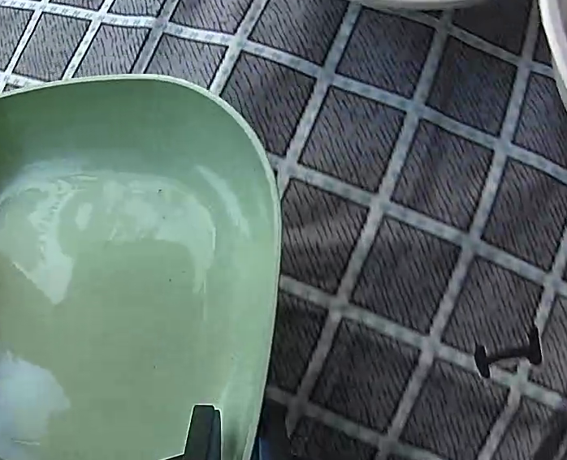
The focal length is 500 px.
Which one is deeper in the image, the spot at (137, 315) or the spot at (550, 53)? The farther one is the spot at (550, 53).
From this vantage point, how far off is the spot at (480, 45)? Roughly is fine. I'd say 0.20 m.
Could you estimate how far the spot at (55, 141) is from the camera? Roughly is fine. Estimated at 0.15 m.
